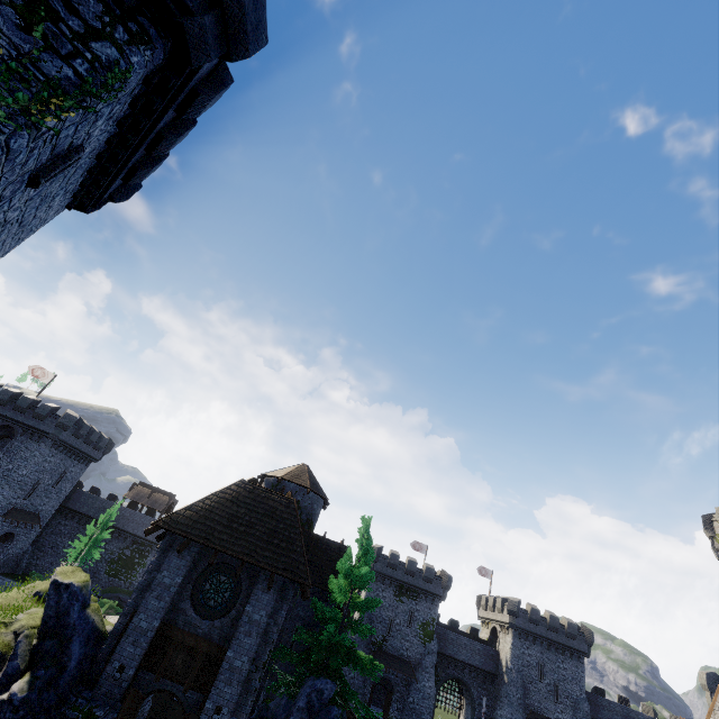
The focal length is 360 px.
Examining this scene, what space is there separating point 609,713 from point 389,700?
28367mm

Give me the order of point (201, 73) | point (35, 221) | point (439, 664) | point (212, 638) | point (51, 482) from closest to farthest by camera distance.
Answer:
1. point (201, 73)
2. point (35, 221)
3. point (212, 638)
4. point (51, 482)
5. point (439, 664)

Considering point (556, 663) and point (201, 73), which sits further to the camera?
point (556, 663)

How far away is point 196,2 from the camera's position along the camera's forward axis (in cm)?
870

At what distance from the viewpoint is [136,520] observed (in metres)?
50.1

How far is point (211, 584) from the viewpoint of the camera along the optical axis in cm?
1509

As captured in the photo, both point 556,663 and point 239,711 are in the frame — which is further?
point 556,663

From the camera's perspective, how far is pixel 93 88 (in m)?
7.23

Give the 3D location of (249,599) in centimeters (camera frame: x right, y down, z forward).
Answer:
(-443, 971, 1455)

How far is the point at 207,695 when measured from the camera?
13.1m

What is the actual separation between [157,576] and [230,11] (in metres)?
19.1

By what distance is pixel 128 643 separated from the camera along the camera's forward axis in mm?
13352

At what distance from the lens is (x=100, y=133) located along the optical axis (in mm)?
9812

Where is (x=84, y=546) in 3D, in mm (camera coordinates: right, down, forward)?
(-31804, 21658, 41625)

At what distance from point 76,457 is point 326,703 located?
47824 millimetres

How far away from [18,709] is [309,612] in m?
16.6

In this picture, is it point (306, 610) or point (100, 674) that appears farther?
point (306, 610)

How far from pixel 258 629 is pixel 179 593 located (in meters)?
3.57

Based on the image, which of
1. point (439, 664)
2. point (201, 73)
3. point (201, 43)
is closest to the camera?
point (201, 43)

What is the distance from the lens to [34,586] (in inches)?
757

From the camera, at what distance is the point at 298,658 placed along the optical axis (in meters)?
15.7

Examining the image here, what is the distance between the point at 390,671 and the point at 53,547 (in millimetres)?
46344

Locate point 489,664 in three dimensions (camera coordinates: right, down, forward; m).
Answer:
(17.13, 40.27, 47.47)
